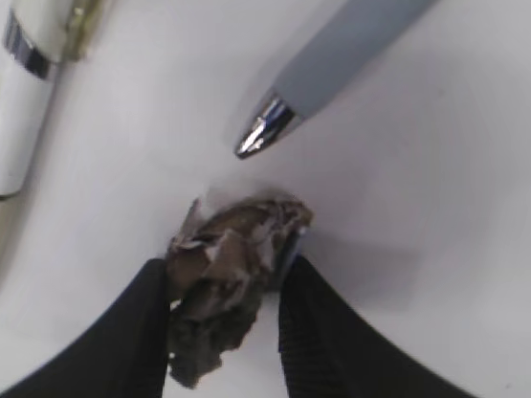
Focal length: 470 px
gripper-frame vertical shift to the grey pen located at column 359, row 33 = Up: 61 mm
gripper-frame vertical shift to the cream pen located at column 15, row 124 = Up: 42 mm
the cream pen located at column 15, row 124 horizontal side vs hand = Left
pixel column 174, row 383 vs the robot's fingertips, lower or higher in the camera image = Lower
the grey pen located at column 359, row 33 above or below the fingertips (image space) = Above
